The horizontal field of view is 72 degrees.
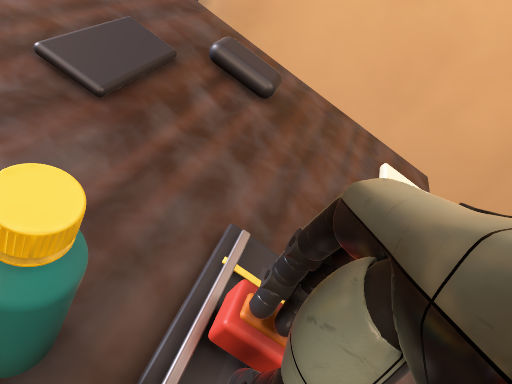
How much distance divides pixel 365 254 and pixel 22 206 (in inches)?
3.83

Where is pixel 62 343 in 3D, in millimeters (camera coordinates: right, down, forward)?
(-100, 79, 184)

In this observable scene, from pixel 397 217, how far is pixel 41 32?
361mm

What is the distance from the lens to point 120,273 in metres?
0.222

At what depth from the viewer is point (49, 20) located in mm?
339

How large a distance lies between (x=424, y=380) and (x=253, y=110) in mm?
394

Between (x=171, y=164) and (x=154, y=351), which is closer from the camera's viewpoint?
(x=154, y=351)

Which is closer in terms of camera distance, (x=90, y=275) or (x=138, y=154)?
(x=90, y=275)

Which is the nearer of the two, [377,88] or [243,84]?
[243,84]

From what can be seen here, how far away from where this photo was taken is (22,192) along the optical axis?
0.100 metres

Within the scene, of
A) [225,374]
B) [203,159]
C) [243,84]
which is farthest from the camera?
[243,84]

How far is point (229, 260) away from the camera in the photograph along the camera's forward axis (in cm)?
24.7

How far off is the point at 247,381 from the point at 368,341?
72 mm

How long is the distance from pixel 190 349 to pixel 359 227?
5.29 inches

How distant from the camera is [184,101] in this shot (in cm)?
37.1

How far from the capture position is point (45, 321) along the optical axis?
129mm

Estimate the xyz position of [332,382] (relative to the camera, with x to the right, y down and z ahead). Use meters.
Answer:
(0.019, 0.048, 0.088)

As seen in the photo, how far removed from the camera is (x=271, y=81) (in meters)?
0.448

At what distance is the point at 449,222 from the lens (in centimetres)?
7.6

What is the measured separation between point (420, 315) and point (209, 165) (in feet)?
0.912

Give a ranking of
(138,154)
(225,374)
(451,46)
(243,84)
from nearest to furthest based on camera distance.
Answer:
(225,374) → (138,154) → (243,84) → (451,46)

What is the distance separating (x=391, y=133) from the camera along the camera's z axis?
96.5cm

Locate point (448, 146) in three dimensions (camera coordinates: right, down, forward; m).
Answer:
(0.510, -0.121, 0.938)
